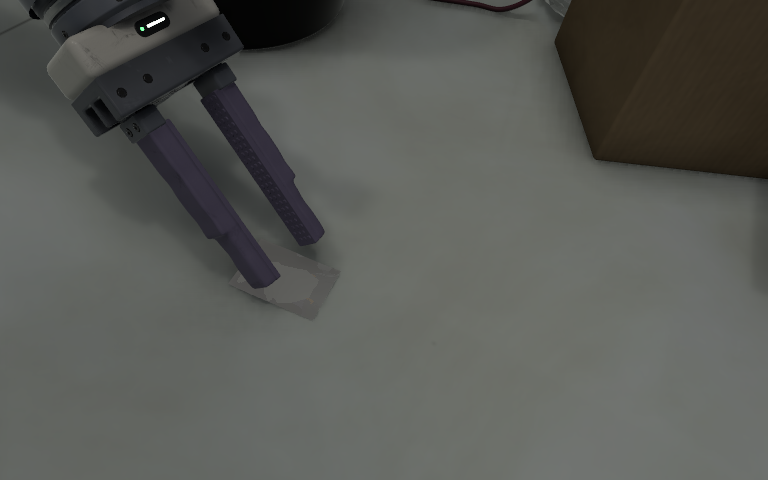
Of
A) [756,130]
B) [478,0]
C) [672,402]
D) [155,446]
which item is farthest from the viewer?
[478,0]

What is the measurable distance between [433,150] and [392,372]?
192 millimetres

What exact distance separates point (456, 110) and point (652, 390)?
260 millimetres

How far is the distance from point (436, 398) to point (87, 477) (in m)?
0.175

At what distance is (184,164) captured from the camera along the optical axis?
0.304 metres

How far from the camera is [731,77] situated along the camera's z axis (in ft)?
1.401

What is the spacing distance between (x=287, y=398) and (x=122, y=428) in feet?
0.265

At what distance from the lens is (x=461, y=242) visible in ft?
1.345

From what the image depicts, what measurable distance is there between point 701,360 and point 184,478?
0.308 meters

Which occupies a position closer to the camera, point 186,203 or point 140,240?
point 186,203

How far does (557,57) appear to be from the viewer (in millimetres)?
577

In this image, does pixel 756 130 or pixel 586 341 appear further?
pixel 756 130

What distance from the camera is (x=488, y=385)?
1.131 feet

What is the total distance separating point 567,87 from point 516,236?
0.198 m

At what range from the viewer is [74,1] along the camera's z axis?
0.889ft

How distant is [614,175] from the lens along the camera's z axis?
48.0 cm

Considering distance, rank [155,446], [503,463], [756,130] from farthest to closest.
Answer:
[756,130] > [503,463] > [155,446]

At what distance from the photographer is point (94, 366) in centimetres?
31.6

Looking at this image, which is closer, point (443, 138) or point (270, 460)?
point (270, 460)

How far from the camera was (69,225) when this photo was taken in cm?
36.9

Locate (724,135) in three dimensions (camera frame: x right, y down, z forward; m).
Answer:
(0.261, -0.080, 0.468)

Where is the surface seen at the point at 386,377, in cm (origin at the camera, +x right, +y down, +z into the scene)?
(0.1, 7.6, 33.8)

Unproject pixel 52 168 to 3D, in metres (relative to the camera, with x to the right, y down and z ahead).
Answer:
(-0.214, -0.046, 0.395)
